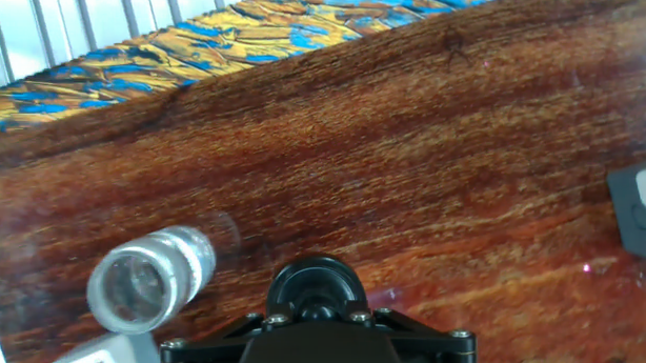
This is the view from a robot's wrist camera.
| the point at (269, 256) / the jar located at (148, 279) distance (centimeters) | 10 |
| depth reading for the jar located at (148, 279) (centimeters) | 39 |
| the point at (140, 116) range from camera (centimeters) | 42 |
| depth reading for the point at (490, 254) (centimeters) | 42 |
| viewer distance to the point at (205, 289) (centimeters) | 42 |
